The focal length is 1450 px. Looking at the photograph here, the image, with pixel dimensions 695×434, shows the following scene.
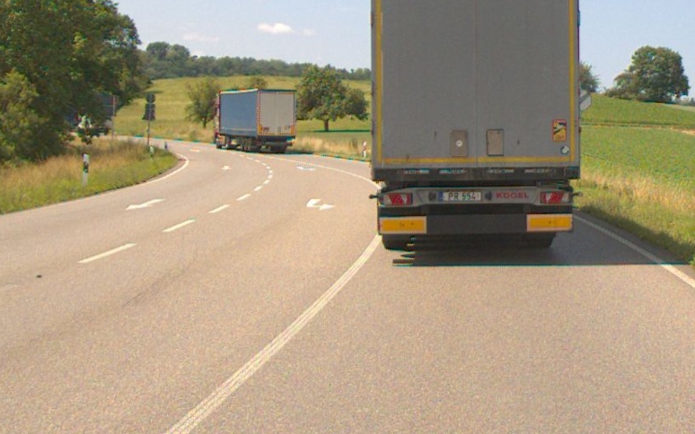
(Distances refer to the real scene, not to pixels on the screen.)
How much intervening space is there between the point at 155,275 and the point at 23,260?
2.63 metres

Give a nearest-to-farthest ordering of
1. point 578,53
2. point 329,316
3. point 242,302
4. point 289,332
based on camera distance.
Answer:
point 289,332, point 329,316, point 242,302, point 578,53

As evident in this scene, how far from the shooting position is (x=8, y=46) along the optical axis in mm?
76150

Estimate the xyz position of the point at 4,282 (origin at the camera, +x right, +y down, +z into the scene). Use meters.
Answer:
(-3.64, 0.65, 16.27)

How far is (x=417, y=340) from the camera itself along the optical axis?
37.0 ft

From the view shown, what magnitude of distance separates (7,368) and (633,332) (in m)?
4.72

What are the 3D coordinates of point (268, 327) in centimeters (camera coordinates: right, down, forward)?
(-63, 86, 1215)

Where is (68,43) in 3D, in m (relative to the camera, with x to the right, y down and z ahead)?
(-14.16, -8.55, 76.83)

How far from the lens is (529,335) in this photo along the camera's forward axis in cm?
1143

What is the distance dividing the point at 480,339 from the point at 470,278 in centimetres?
504

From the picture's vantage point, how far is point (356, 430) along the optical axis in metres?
7.87

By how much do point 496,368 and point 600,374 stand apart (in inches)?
30.5

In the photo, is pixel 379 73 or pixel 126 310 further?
pixel 379 73

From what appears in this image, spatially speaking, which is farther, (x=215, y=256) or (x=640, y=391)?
(x=215, y=256)

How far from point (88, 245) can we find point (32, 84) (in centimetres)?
5269

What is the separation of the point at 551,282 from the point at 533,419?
7.47 m

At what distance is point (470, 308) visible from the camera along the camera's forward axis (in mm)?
13285

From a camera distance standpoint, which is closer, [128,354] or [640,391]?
[640,391]

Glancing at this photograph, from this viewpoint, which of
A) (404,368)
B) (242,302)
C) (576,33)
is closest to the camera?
(404,368)

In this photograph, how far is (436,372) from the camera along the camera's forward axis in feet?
31.9

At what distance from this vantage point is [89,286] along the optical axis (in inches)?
621

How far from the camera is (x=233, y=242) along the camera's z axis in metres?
22.1

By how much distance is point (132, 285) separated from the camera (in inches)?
618
